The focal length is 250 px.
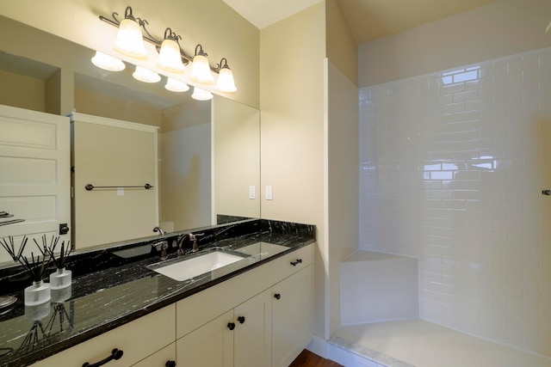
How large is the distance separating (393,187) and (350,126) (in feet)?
2.30

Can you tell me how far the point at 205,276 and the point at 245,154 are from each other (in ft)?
4.14

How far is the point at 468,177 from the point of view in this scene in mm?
1997

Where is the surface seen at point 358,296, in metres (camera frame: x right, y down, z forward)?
(0.71, 0.97, 2.12)

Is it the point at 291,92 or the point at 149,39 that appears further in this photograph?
the point at 291,92

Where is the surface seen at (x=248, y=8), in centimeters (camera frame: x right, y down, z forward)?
(-21, -138, 196)

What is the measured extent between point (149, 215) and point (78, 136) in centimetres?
54

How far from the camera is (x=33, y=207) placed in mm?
1057

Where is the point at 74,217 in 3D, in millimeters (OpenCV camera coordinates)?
(-956, 160, 1183)

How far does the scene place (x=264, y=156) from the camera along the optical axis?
7.19ft

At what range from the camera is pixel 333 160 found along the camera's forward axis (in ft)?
6.29

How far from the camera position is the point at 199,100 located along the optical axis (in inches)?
70.8

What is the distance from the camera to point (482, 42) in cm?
195

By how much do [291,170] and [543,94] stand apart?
185 centimetres

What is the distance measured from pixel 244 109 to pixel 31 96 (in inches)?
53.0

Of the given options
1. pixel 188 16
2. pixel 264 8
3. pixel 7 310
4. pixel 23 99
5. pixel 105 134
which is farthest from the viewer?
pixel 264 8

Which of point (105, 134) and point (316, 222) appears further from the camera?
point (316, 222)

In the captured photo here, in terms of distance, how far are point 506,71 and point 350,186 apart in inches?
55.7

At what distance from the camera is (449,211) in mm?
2076

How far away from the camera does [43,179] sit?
108 centimetres

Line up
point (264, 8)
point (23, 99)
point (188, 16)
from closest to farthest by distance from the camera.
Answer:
point (23, 99) < point (188, 16) < point (264, 8)

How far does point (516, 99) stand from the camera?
1823mm

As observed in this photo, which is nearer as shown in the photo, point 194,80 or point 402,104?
point 194,80
